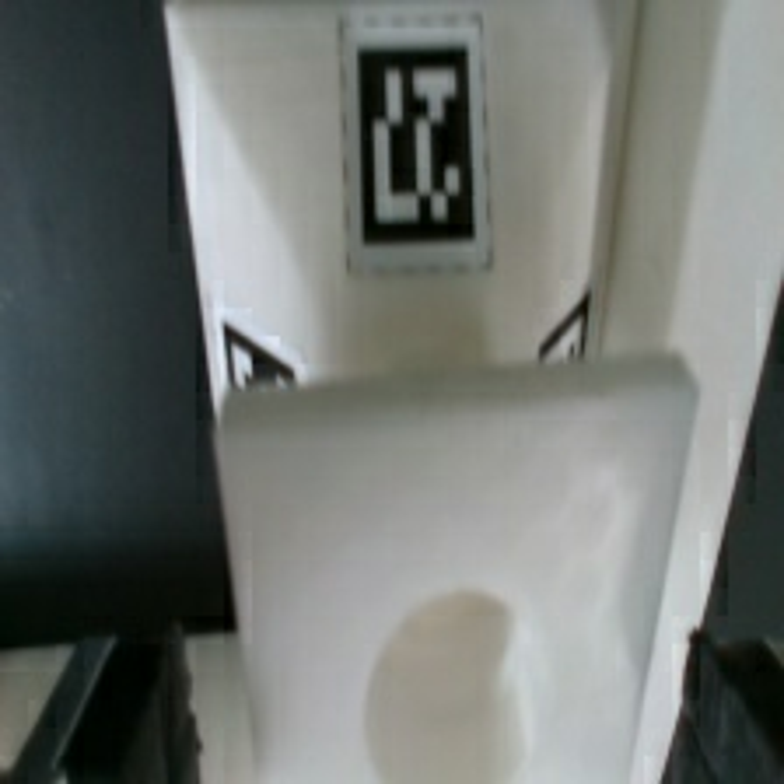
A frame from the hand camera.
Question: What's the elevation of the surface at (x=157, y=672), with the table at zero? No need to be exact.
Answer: 0.06 metres

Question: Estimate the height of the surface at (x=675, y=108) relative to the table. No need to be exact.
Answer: 0.02 metres

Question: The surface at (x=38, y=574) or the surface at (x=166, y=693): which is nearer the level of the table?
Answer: the surface at (x=38, y=574)

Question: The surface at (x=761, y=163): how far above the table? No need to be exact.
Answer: 0.03 metres

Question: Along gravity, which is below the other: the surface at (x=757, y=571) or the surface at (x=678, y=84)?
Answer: the surface at (x=757, y=571)

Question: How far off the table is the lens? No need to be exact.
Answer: 0.11 metres

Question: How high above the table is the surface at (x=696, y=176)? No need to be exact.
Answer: 0.03 metres

